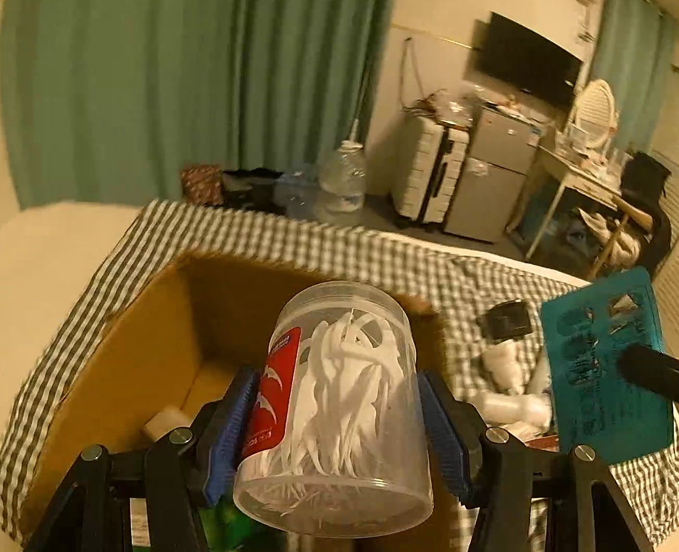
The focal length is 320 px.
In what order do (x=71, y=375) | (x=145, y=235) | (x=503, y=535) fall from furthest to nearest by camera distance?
(x=145, y=235), (x=71, y=375), (x=503, y=535)

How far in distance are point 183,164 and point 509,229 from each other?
209.2cm

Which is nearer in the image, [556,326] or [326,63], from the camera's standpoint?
[556,326]

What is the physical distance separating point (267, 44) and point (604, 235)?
2140mm

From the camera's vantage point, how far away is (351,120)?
1.82 m

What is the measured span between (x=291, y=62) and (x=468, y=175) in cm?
122.4

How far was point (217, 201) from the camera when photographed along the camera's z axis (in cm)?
157.0

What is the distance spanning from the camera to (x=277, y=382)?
94mm

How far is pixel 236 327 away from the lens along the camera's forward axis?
0.28 meters

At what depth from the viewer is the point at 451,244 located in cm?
176.8

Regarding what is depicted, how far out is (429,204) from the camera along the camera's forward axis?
5.552 ft

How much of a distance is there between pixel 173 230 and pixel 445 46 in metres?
1.85

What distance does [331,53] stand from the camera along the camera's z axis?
156.9 centimetres

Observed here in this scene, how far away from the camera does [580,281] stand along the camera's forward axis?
576mm

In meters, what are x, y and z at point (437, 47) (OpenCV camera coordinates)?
(0.566, -1.343, 1.463)

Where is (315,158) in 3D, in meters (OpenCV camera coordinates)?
(-0.154, -0.769, 2.007)

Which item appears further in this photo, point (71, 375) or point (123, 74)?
point (123, 74)

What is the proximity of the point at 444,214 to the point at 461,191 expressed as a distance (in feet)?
0.61

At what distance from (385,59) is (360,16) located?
319 mm

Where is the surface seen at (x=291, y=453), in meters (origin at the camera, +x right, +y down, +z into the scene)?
(-0.012, 0.045, 0.072)

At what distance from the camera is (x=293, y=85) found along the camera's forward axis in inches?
67.04

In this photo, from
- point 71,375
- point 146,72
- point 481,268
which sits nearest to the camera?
point 71,375

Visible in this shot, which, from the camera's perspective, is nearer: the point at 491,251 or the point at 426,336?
the point at 426,336
